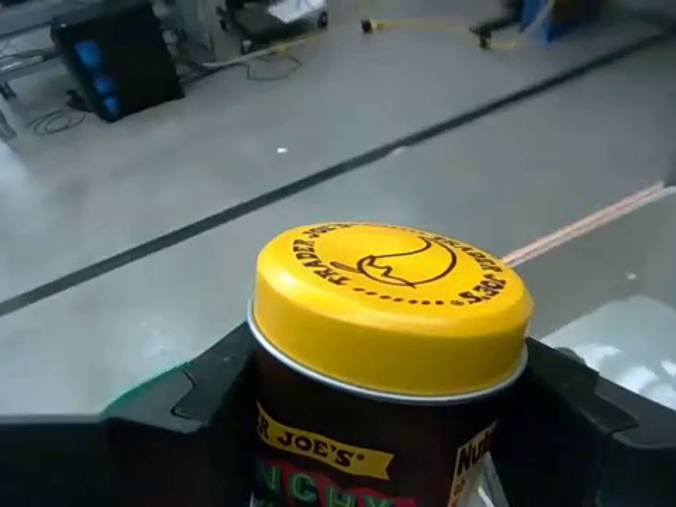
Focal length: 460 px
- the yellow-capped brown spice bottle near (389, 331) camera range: 6.4cm
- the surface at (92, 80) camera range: 224.8cm
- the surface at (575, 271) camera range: 25.0cm
